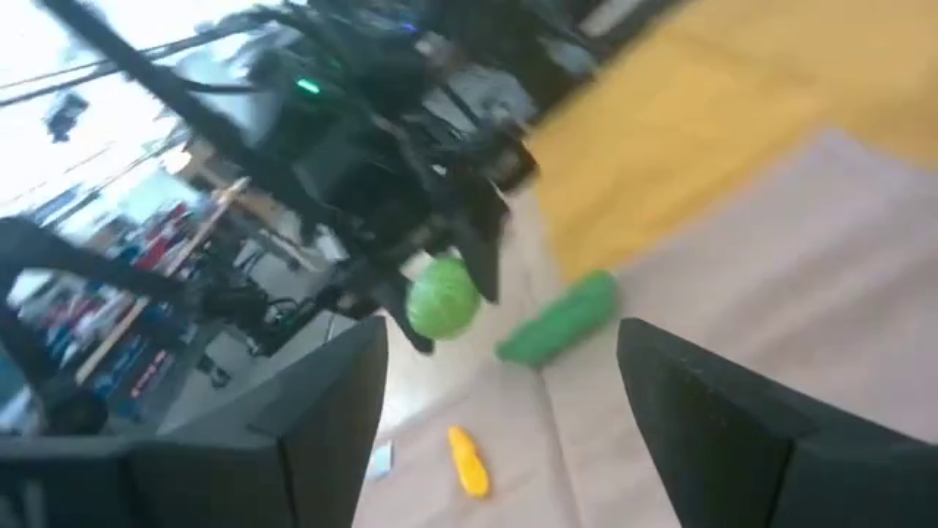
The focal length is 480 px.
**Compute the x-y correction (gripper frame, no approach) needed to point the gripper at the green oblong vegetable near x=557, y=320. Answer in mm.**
49 millimetres to the right; 92 millimetres down

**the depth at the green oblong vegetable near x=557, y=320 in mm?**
316 millimetres

